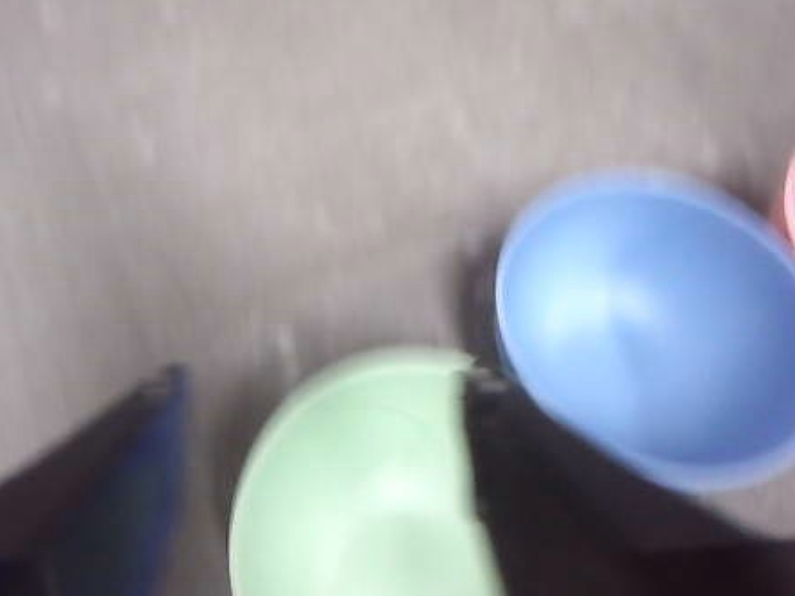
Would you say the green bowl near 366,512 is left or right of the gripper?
right
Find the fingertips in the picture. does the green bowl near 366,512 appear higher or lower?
lower
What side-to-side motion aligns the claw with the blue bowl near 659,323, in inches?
7.1 inches to the right
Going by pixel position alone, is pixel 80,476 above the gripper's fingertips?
no
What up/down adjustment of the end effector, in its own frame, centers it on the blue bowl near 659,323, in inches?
5.2 inches down
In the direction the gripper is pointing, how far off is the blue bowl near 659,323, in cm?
27.7 centimetres
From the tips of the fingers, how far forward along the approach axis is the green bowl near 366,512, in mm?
195 millimetres
